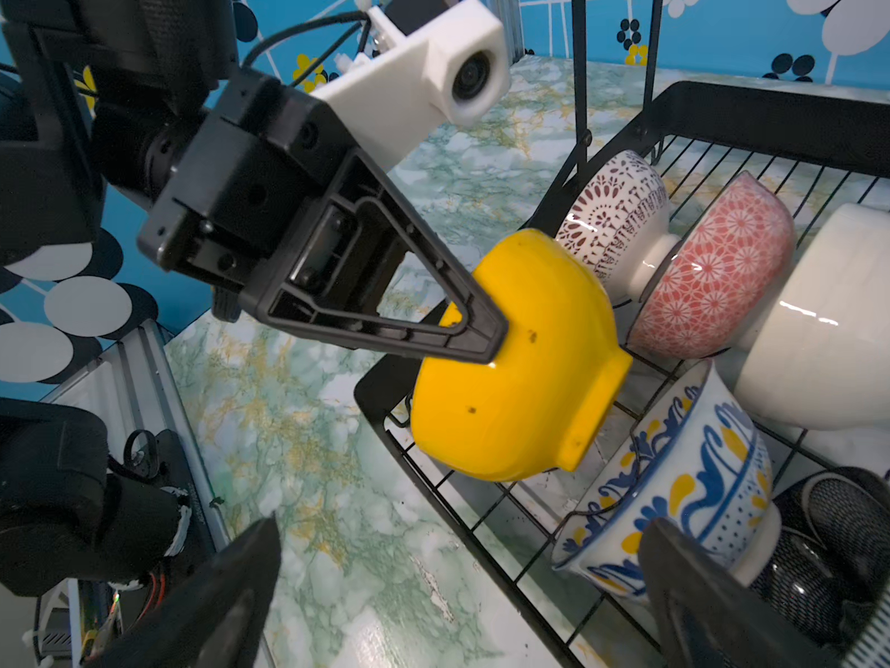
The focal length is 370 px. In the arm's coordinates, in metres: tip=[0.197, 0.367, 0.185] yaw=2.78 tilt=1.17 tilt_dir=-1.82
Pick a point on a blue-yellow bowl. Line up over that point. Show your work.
Blue-yellow bowl: pixel (692, 474)
Going straight down, the gripper lands at: (511, 598)
Offset right in the picture ≈ 0.076 m
Offset up in the picture ≈ 0.026 m
Picture right, in the arm's axes = (cos(yaw), sin(yaw)) = (cos(2.78), sin(2.78)) = (-0.935, 0.354)
Picture up, in the arm's axes = (-sin(yaw), cos(yaw)) = (-0.354, -0.935)
Move = offset right × picture right + offset up × picture up = 0.076 × (-0.935, 0.354) + 0.026 × (-0.354, -0.935) = (-0.080, 0.003) m
New position = tip + move = (0.197, 0.367) + (-0.080, 0.003) = (0.117, 0.370) m
Distance to move = √((-0.080)² + 0.003²) = 0.080 m
Already lined up (within 0.02 m)? 0.080 ≥ 0.02, so no
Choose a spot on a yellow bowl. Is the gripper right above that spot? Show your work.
Yellow bowl: pixel (519, 392)
Going straight down, the gripper lands at: (511, 598)
Offset right in the picture ≈ 0.020 m
Offset up in the picture ≈ 0.043 m
Picture right, in the arm's axes = (cos(yaw), sin(yaw)) = (cos(2.78), sin(2.78)) = (-0.935, 0.354)
Picture up, in the arm's axes = (-sin(yaw), cos(yaw)) = (-0.354, -0.935)
Move = offset right × picture right + offset up × picture up = 0.020 × (-0.935, 0.354) + 0.043 × (-0.354, -0.935) = (-0.034, -0.033) m
New position = tip + move = (0.197, 0.367) + (-0.034, -0.033) = (0.163, 0.334) m
Distance to move = √((-0.034)² + (-0.033)²) = 0.047 m
Lined up (within 0.02 m)? 0.047 ≥ 0.02, so no
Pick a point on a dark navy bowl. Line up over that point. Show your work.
Dark navy bowl: pixel (830, 544)
Going straight down, the gripper lands at: (511, 598)
Offset right in the picture ≈ 0.148 m
Offset up in the picture ≈ 0.018 m
Picture right, in the arm's axes = (cos(yaw), sin(yaw)) = (cos(2.78), sin(2.78)) = (-0.935, 0.354)
Picture up, in the arm's axes = (-sin(yaw), cos(yaw)) = (-0.354, -0.935)
Move = offset right × picture right + offset up × picture up = 0.148 × (-0.935, 0.354) + 0.018 × (-0.354, -0.935) = (-0.145, 0.036) m
New position = tip + move = (0.197, 0.367) + (-0.145, 0.036) = (0.052, 0.403) m
Distance to move = √((-0.145)² + 0.036²) = 0.149 m
Already lined up (within 0.02 m)? 0.149 ≥ 0.02, so no
